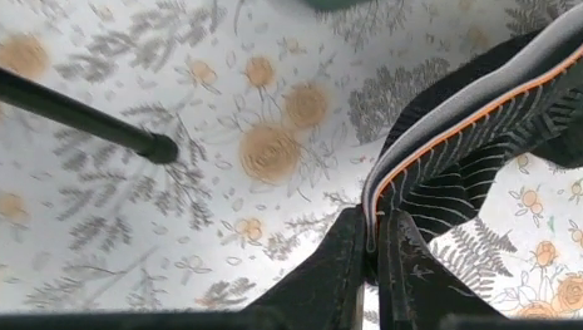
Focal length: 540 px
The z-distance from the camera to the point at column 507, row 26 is 39.8 centimeters.
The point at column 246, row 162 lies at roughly 37.1 centimeters from the camera.
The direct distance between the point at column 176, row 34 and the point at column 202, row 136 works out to 6.9 centimeters.
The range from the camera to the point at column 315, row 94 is 37.8 centimeters.
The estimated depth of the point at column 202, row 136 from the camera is 36.9 centimeters.
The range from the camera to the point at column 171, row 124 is 36.7 centimeters.
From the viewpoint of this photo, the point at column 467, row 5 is 39.5 centimeters away.
